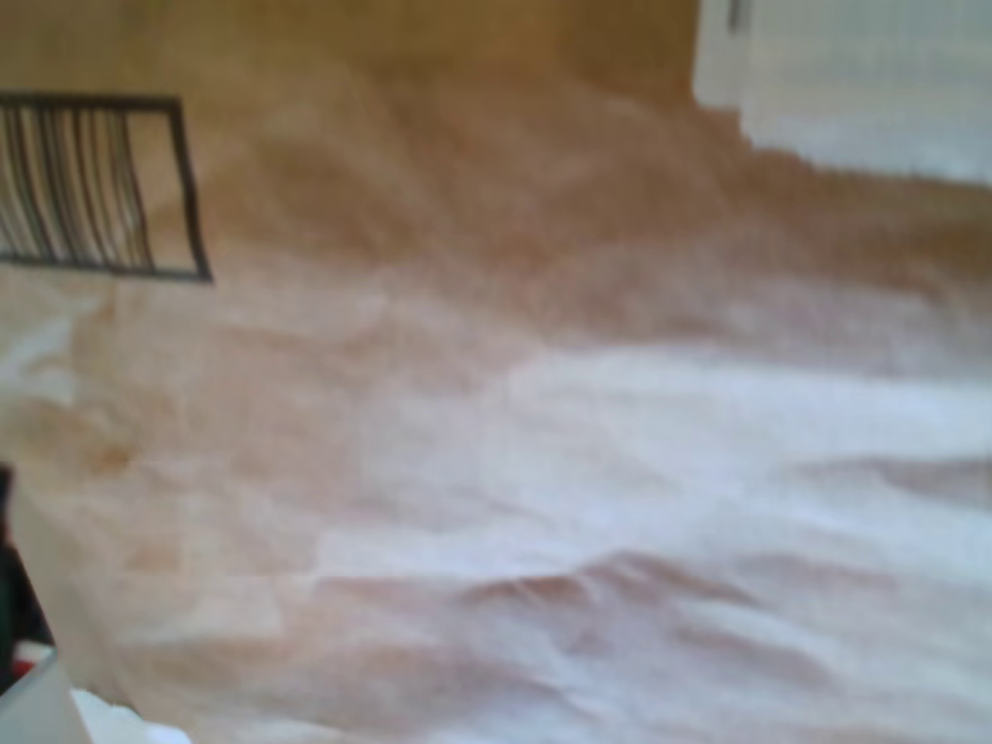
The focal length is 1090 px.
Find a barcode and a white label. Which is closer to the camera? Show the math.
Barcode: pixel (90, 188), depth ≈ 22.8 cm
White label: pixel (901, 80), depth ≈ 17.6 cm
Depths: 17.6 < 22.8
Closer to the camera: white label
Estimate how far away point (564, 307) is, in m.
0.209
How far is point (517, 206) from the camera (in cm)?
20.0
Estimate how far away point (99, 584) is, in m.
0.329
